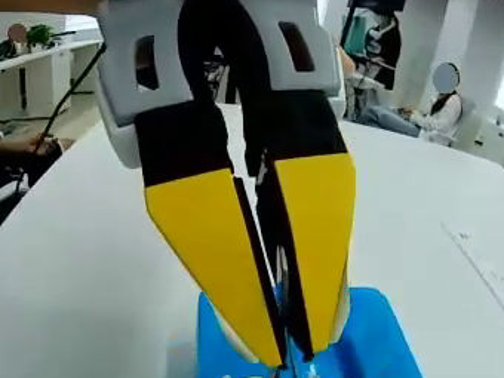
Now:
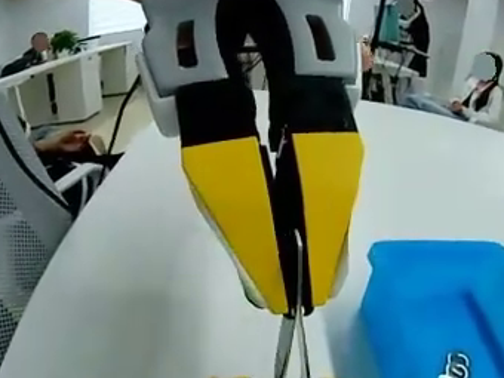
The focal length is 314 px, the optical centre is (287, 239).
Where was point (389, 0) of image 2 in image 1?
[357, 11]
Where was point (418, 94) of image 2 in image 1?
[383, 106]
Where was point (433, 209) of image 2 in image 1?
hidden
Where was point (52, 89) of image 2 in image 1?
[23, 84]
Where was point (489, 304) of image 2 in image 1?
[363, 354]
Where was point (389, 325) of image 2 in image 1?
[207, 376]
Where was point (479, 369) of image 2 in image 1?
out of view
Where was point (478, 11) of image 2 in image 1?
[453, 26]
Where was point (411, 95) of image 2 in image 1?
[374, 107]
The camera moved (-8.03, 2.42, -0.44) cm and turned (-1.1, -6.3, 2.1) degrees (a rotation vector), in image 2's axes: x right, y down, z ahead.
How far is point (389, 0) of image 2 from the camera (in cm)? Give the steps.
In image 1: (357, 11)
Lens distortion: too large to triangulate
Estimated depth ≈ 144.3 cm
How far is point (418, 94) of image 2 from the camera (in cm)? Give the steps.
In image 1: (383, 106)
Lens distortion: too large to triangulate
Estimated depth ≈ 204.8 cm
